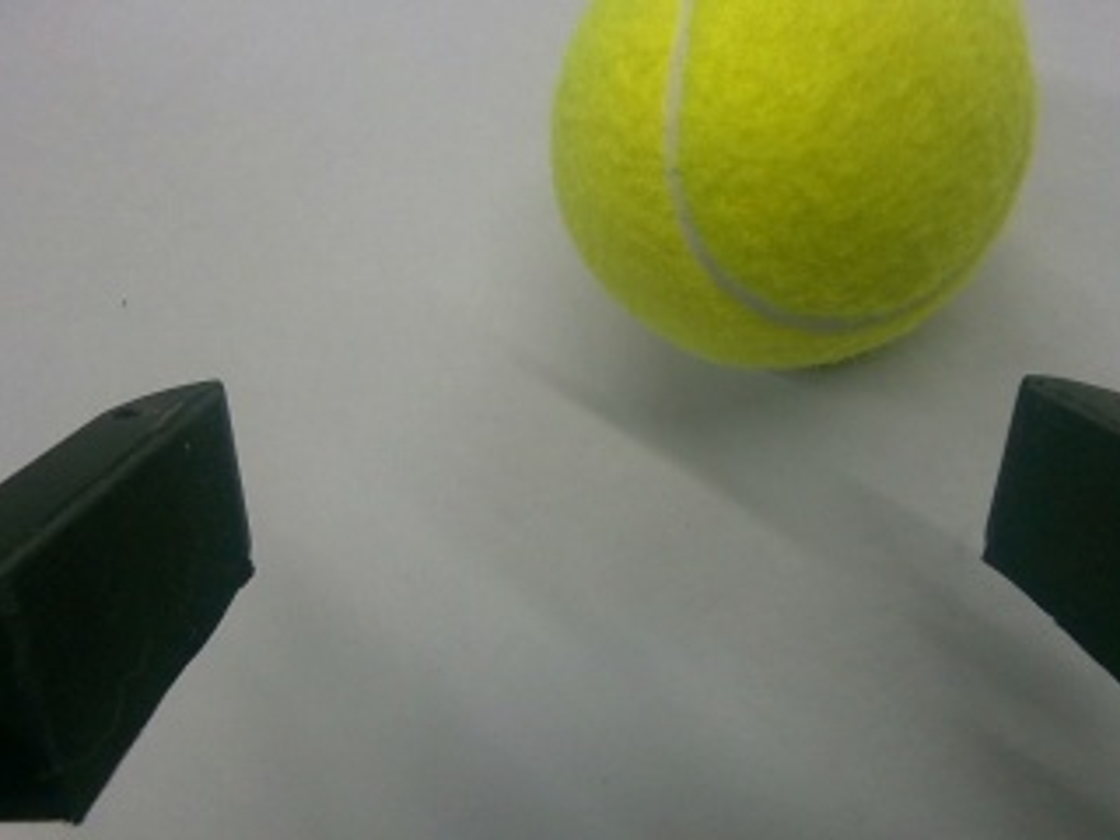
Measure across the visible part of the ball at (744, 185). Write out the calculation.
Physical size ≈ 5.9 cm
Edge pixels: (554, 185), (1020, 185)
Apparent size = 1020 - 554 = 466 px
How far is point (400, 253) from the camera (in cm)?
16.6
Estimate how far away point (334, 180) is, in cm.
18.0
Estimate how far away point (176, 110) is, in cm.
20.8
